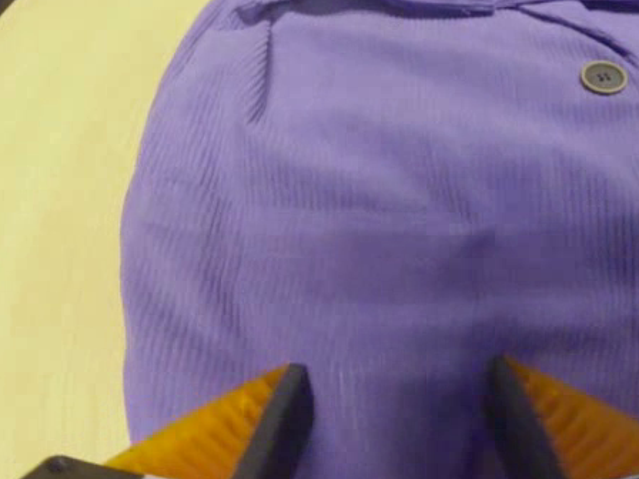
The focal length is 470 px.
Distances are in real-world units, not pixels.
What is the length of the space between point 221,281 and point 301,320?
3.3 cm

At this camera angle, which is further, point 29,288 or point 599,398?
point 29,288

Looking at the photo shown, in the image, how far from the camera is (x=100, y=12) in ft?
0.966

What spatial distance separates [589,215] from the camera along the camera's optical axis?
14.0cm

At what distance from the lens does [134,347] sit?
0.503 ft

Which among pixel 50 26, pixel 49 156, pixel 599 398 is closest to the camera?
pixel 599 398

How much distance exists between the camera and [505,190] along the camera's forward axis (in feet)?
0.502

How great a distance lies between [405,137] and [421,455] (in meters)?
0.131

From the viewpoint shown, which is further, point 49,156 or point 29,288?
point 49,156

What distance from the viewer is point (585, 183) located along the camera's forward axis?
14.5cm

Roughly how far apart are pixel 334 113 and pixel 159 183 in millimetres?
80

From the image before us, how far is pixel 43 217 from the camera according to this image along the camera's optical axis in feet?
0.677

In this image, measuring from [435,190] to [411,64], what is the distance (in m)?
0.075

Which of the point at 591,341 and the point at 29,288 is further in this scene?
the point at 29,288

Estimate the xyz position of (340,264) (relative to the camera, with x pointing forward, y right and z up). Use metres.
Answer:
(0.156, 0.007, -0.010)

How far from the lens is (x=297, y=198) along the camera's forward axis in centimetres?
16.9

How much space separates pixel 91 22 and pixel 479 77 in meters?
0.298

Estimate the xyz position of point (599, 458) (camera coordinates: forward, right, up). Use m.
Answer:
(0.079, 0.060, -0.060)

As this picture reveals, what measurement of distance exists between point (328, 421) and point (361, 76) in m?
0.159

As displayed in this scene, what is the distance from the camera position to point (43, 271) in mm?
192

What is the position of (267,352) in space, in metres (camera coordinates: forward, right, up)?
(0.149, -0.018, -0.043)

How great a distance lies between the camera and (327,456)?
0.427ft

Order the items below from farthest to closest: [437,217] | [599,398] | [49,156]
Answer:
[49,156] → [437,217] → [599,398]
